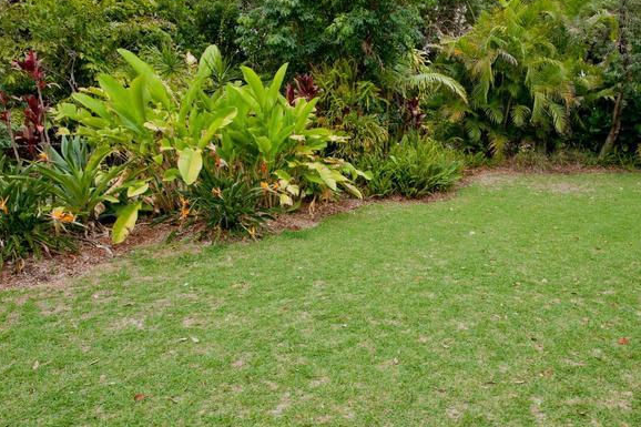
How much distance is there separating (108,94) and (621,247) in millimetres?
5217

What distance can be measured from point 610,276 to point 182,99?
14.7ft

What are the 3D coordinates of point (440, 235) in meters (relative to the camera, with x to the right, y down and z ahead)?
(1.34, 0.25, 5.33)

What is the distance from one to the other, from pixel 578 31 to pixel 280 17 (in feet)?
19.0

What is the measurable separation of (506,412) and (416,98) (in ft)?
22.5

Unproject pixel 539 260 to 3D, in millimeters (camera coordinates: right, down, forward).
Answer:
(2063, 434, 4397)

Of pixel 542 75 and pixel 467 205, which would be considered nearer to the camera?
pixel 467 205

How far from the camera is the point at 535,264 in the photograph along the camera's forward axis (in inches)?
169

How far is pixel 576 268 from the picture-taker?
4118mm

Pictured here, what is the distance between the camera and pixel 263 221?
5.64 meters

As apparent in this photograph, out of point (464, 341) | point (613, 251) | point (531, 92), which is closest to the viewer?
point (464, 341)

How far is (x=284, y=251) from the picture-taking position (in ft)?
16.4

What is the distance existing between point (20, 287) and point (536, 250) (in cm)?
452

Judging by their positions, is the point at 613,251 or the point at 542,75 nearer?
the point at 613,251

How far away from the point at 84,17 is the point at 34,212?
17.7ft

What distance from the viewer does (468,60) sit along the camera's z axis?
953 centimetres

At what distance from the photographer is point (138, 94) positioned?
519 cm

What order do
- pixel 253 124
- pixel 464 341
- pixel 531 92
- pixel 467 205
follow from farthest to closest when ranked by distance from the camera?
1. pixel 531 92
2. pixel 467 205
3. pixel 253 124
4. pixel 464 341

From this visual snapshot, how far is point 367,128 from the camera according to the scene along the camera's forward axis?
25.1ft

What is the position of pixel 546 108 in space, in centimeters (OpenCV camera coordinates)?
(436, -202, 926)

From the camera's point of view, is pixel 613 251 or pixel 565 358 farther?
pixel 613 251

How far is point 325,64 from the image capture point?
26.8ft

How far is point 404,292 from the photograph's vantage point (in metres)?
3.86
